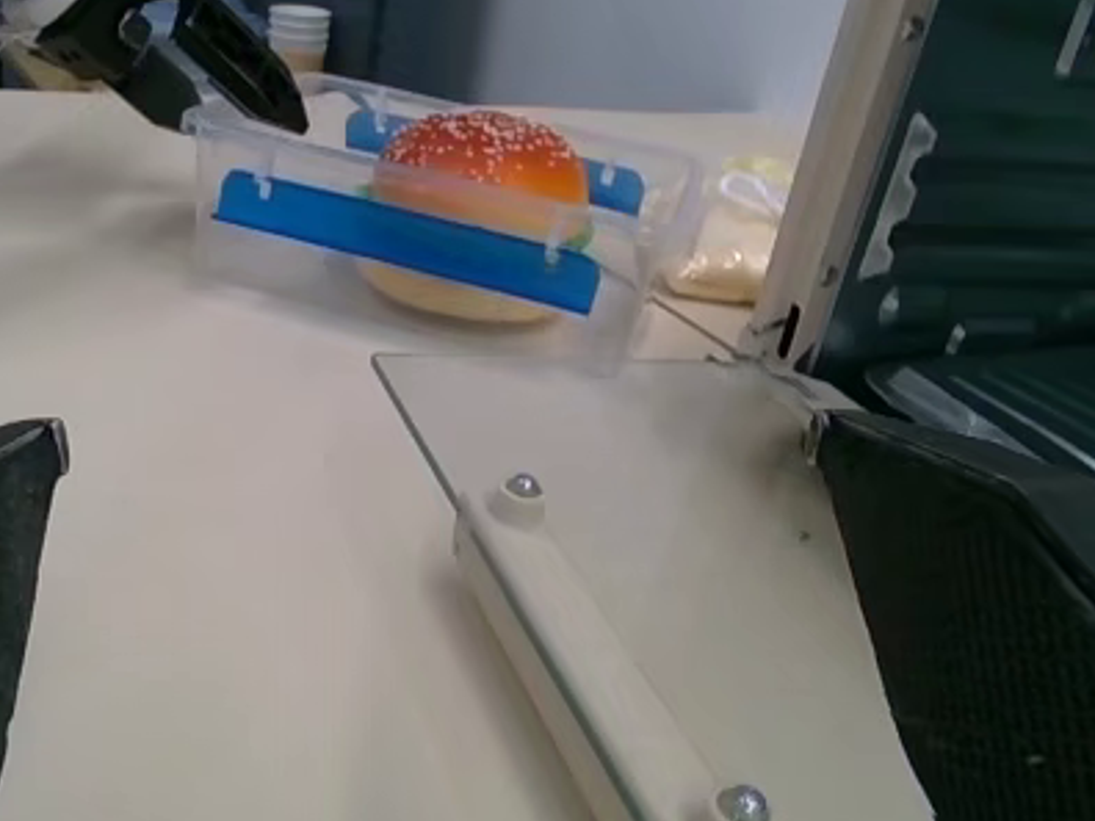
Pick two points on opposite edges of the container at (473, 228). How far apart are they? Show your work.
Physical size ≈ 17.2 cm
Endpoints: (200, 169), (654, 267)
Size in the image = sqrt((654 - 200)^2 + (267 - 169)^2) = 464 px
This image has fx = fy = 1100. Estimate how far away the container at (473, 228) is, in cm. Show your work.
Distance from the camera = focal length * physical size / size in the image = 1100 * 17.2 / 464 = 40.8 cm
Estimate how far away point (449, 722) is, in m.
0.248
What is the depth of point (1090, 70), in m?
0.353
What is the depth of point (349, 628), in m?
0.271
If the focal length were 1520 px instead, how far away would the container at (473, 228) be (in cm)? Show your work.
Distance from the camera = focal length * physical size / size in the image = 1520 * 17.2 / 464 = 56.3 cm
